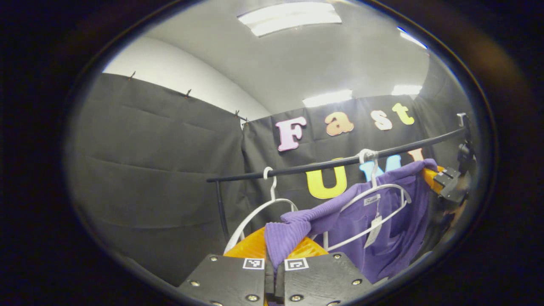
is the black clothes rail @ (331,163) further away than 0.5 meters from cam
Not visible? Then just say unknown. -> no
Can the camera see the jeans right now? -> no
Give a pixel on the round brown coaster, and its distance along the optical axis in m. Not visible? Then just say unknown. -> unknown
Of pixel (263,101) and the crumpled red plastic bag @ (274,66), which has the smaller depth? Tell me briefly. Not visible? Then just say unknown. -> unknown
